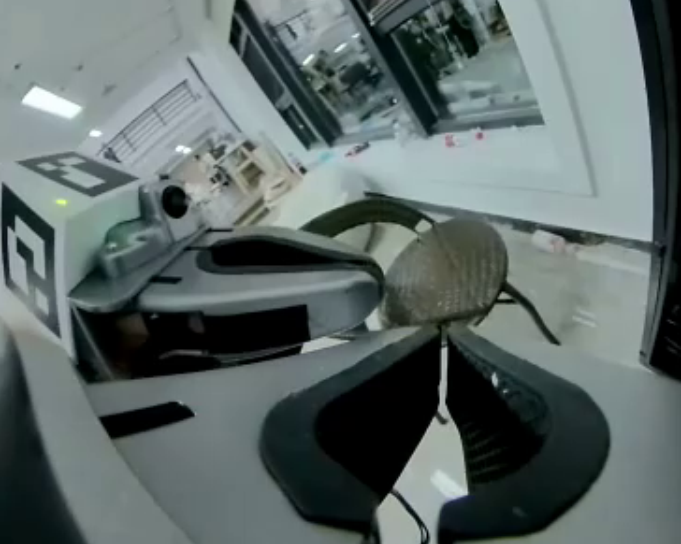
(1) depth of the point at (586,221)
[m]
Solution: Around 0.67 m.
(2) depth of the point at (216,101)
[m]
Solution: Around 4.05 m.
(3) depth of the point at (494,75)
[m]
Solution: Around 0.84 m.
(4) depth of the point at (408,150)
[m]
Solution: Around 1.45 m.
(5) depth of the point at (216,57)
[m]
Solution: Around 2.76 m.
